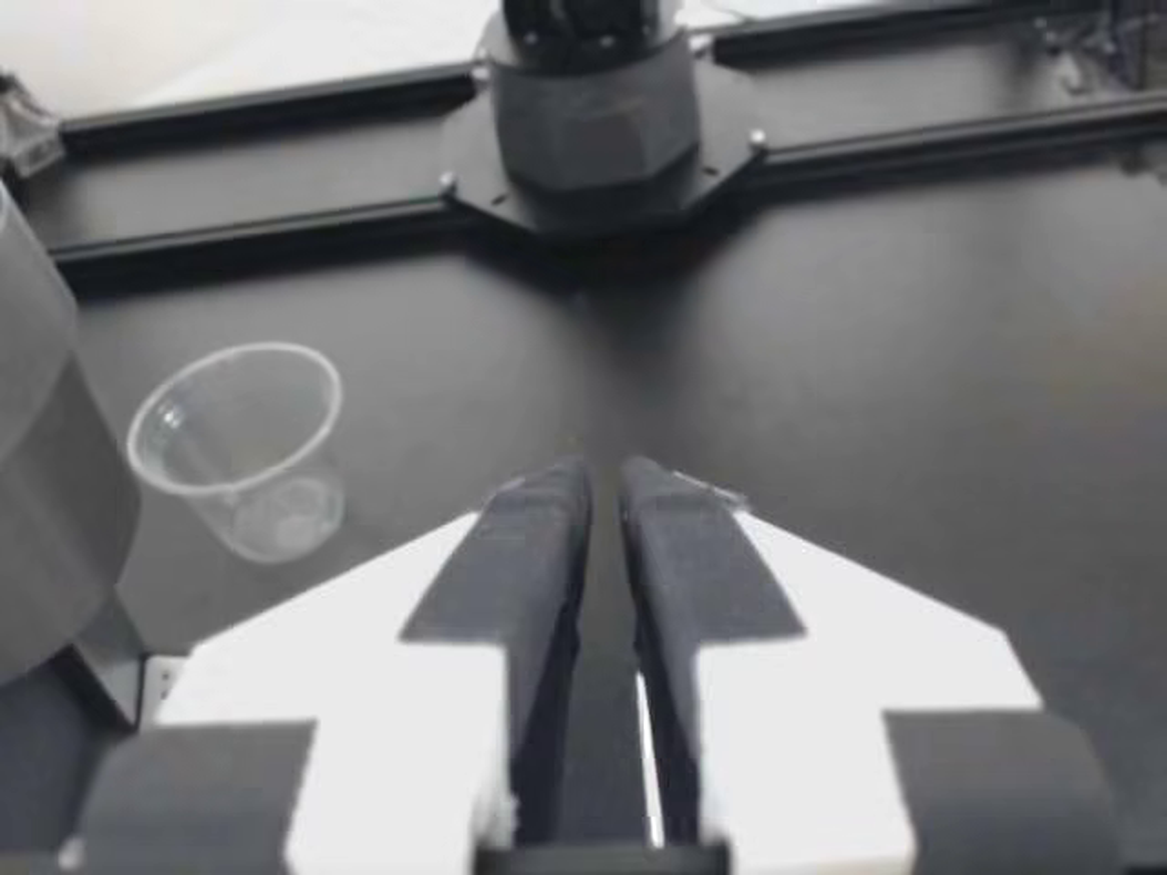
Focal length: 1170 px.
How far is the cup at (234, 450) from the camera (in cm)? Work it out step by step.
Actual size ≈ 9.5 cm
Endpoints: (233, 349), (237, 553)
Size in the image = √((237 − 233)² + (553 − 349)²) = 204 px
Distance = focal length × actual size / size in the image = 1170 × 9.5 / 204 = 54.5 cm
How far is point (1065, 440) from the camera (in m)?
0.527
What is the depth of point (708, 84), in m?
0.735
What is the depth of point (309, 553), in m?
0.533
